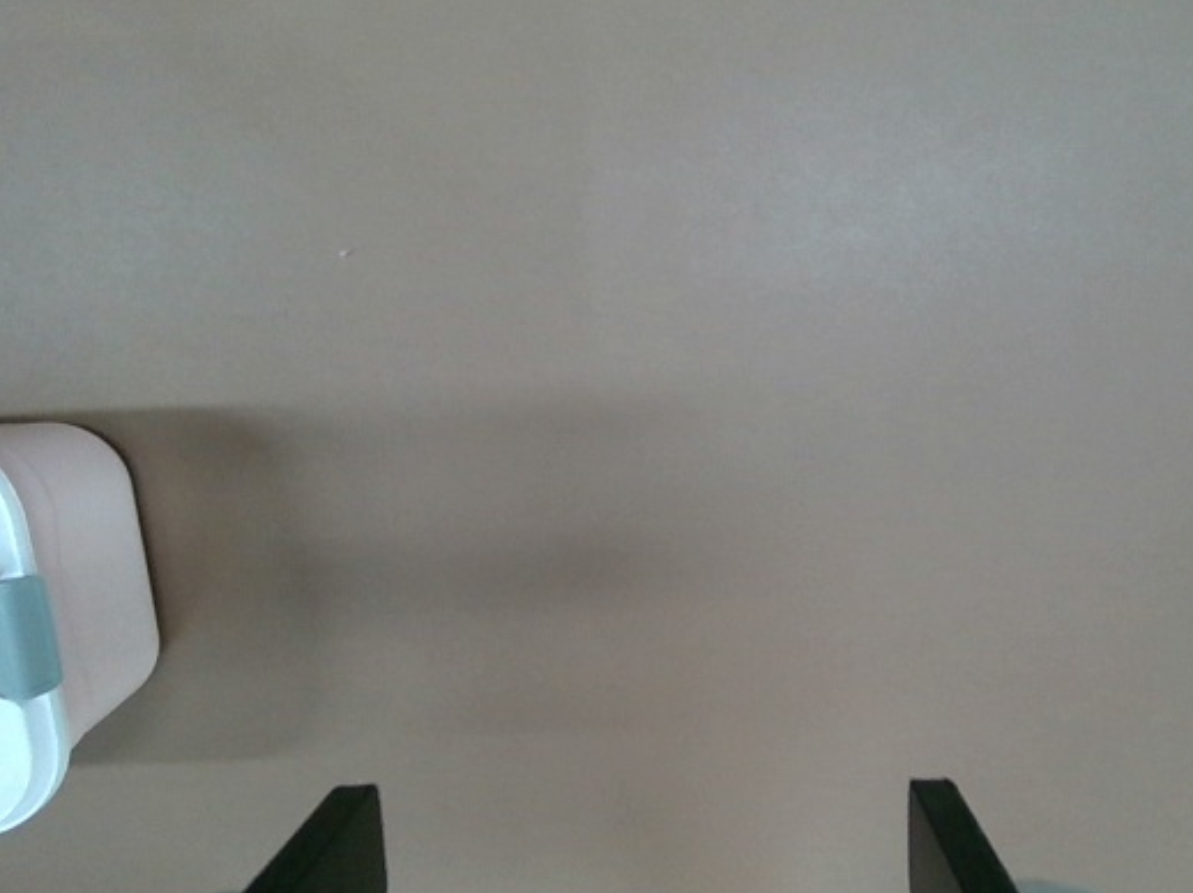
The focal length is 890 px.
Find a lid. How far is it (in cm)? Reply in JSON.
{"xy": [17, 737], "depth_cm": 47.7}
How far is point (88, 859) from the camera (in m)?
0.673
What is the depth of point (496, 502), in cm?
60.5
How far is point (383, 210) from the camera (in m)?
0.565
